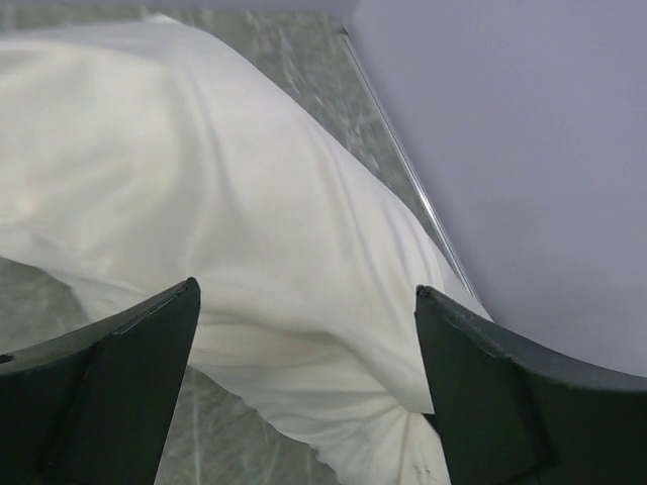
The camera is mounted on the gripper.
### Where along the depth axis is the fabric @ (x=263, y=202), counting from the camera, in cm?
28.0 cm or so.

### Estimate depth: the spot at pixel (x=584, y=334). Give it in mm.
The depth is 607 mm.

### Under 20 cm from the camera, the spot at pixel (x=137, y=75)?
No.

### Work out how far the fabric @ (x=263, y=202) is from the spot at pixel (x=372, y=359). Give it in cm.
They're about 13.1 cm apart.

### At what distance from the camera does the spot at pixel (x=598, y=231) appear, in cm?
Roughly 54.8 cm from the viewpoint.

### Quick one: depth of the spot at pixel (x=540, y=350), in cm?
8.7 cm.

